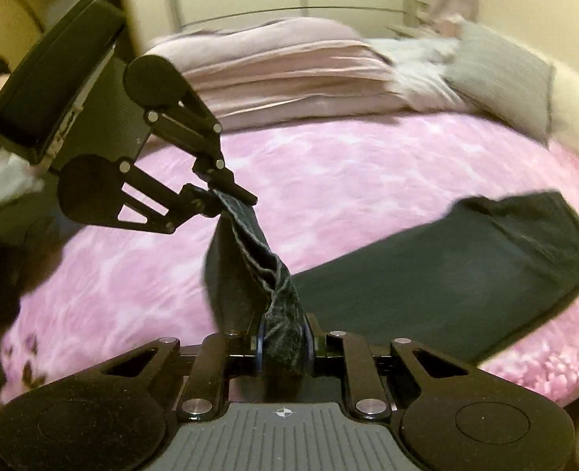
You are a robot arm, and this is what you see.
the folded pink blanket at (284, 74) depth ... 24in
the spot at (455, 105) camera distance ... 28in
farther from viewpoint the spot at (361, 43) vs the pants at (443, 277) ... The spot at (361, 43)
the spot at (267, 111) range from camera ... 26in
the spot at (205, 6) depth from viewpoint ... 57in
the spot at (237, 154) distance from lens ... 24in
